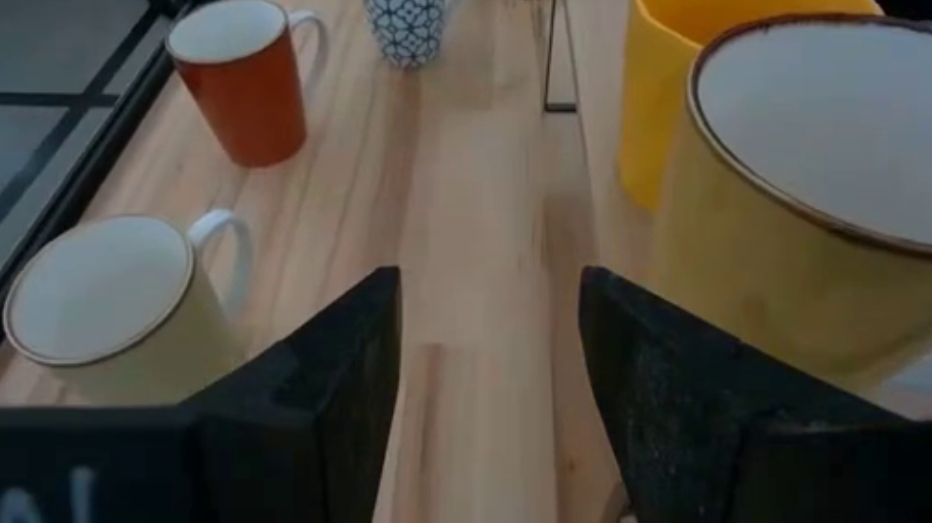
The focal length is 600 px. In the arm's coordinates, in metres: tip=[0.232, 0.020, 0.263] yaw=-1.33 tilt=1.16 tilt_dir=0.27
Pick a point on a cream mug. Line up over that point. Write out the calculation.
Cream mug: pixel (851, 190)
Where the gripper would land: below the image
Offset right in the image ≈ 0.086 m
Offset up in the image ≈ 0.039 m
Image right, in the arm's axes = (cos(yaw), sin(yaw)) = (cos(-1.33), sin(-1.33)) = (0.238, -0.971)
Image up, in the arm's axes = (-sin(yaw), cos(yaw)) = (0.971, 0.238)
Move = offset right × image right + offset up × image up = 0.086 × (0.238, -0.971) + 0.039 × (0.971, 0.238) = (0.058, -0.074) m
New position = tip + move = (0.232, 0.020) + (0.058, -0.074) = (0.290, -0.054) m
Distance to move = √(0.058² + (-0.074)²) = 0.094 m
Lined up before moving (within 0.02 m)? 0.094 ≥ 0.02, so no
